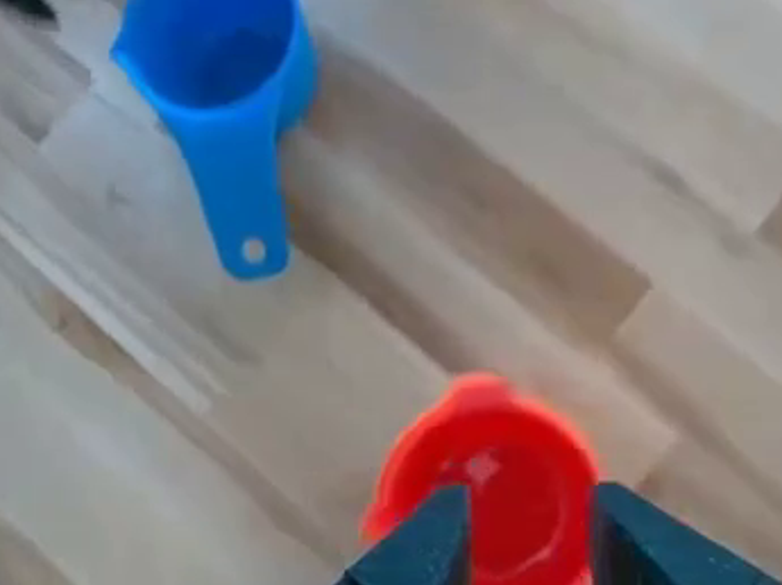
1. How far ahead of the fingertips is the blue cup at 214,55, measured along the gripper's pointing direction?
Options: 28 cm | 19 cm | 12 cm
28 cm
2. How far apart are the fingertips and the red measuring cup at 490,443?
Options: 17 cm | 10 cm
17 cm
3. Does reaching the blue cup at 214,55 mean moving the hand left or right?
Options: left | right
left
4. In the camera on the hand, the blue cup at 214,55 is how much up or down from the gripper center line?
Options: down 8 cm | up 8 cm
up 8 cm
